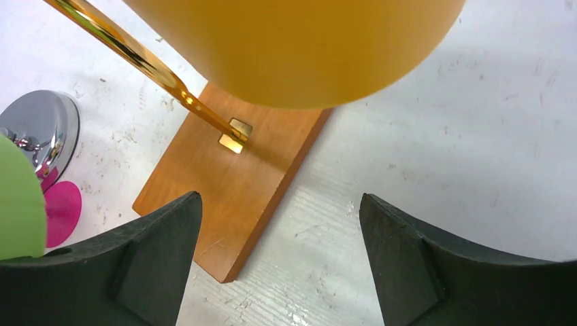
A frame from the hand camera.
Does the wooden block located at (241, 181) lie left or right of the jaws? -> Left, that's it.
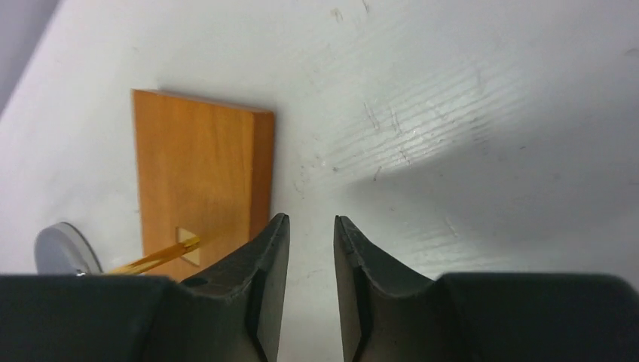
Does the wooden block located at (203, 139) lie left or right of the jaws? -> Left, that's it.
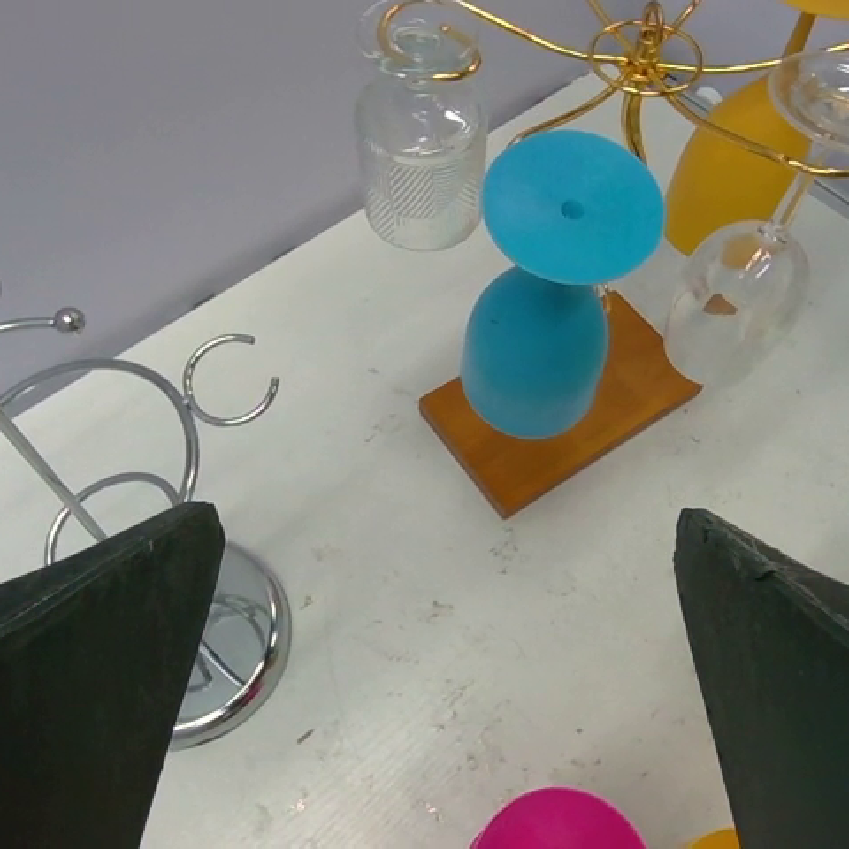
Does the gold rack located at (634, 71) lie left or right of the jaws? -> Right, that's it.
